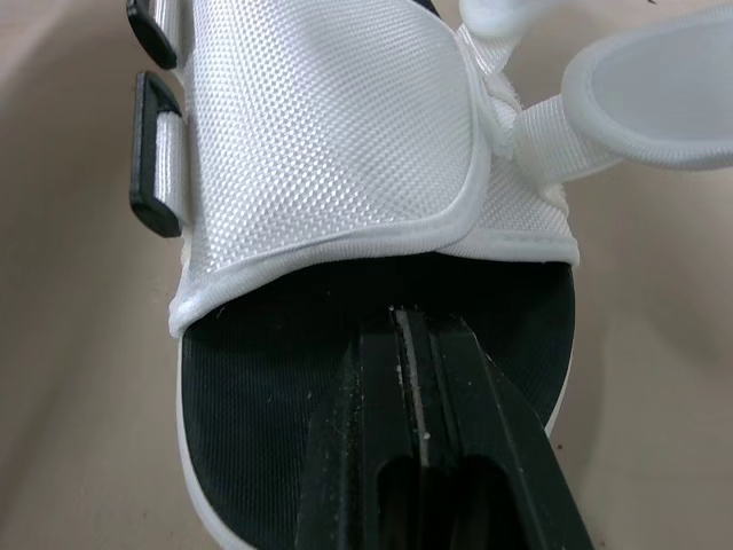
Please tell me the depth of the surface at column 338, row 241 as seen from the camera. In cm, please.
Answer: 8.2 cm or so.
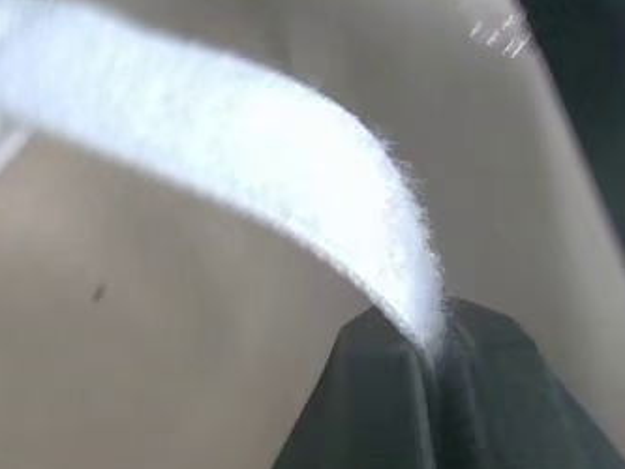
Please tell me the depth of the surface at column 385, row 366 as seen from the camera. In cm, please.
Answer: 7.3 cm or so.
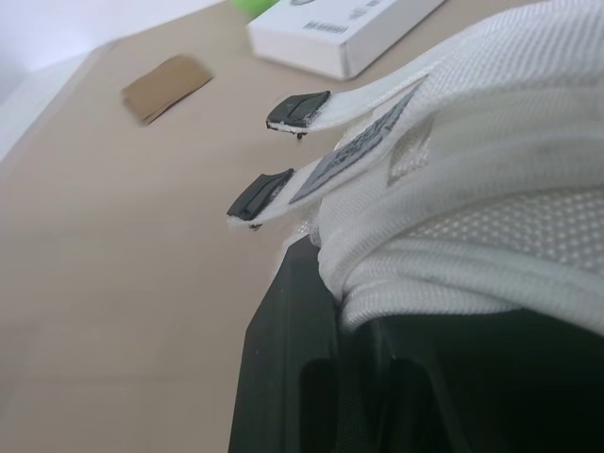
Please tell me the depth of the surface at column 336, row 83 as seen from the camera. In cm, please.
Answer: 23.1 cm or so.
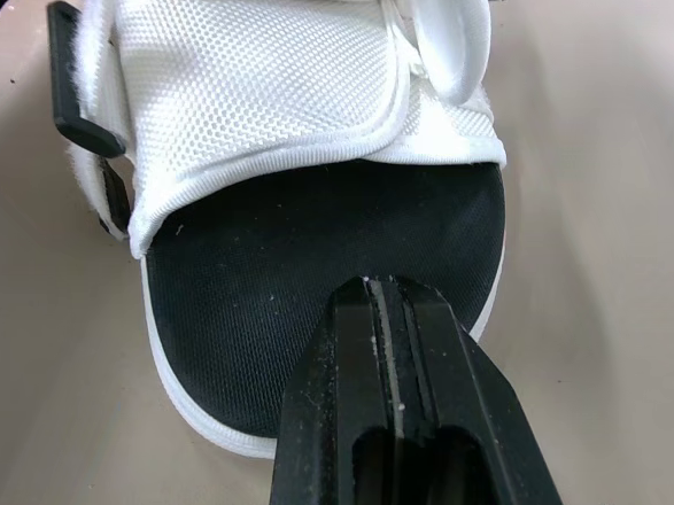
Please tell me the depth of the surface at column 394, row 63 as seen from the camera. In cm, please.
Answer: 11.4 cm or so.
